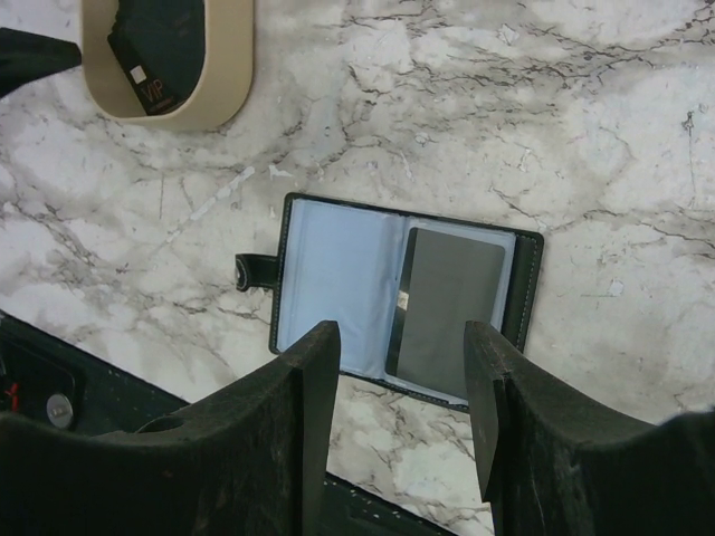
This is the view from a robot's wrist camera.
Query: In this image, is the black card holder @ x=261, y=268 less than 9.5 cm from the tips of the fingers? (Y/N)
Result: N
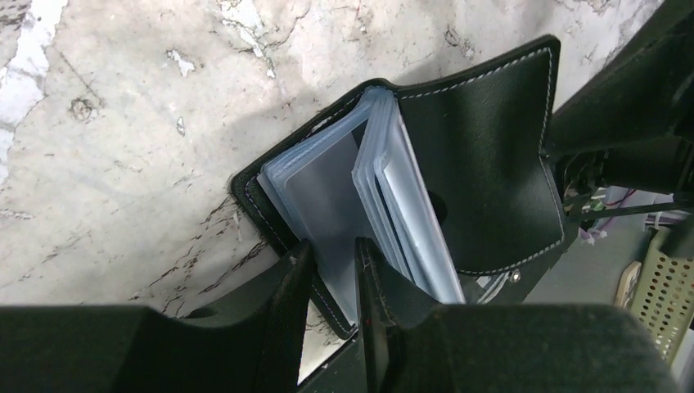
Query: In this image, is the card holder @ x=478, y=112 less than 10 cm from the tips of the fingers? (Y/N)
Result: Y
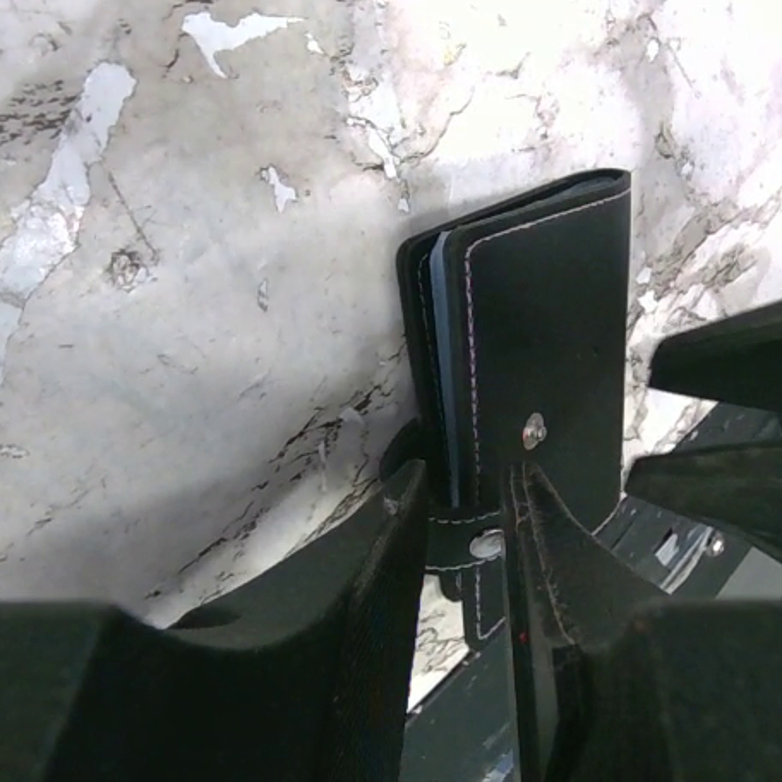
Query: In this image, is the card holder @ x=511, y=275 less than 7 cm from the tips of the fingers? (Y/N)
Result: Y
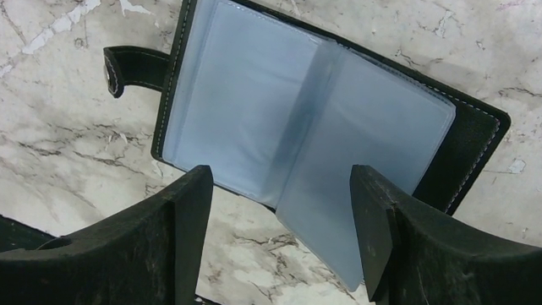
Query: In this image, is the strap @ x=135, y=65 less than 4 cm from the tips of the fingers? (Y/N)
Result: N
